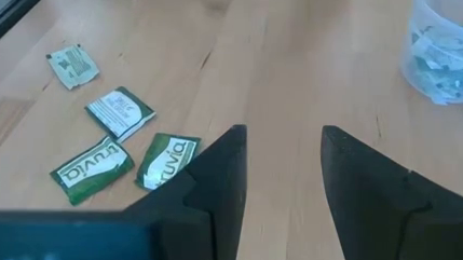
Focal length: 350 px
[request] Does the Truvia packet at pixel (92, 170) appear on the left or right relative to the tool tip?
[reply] Left
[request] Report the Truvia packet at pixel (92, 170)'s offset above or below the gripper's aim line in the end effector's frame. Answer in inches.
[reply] Down: 3.7 in
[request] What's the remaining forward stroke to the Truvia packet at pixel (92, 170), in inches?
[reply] 5.1 in
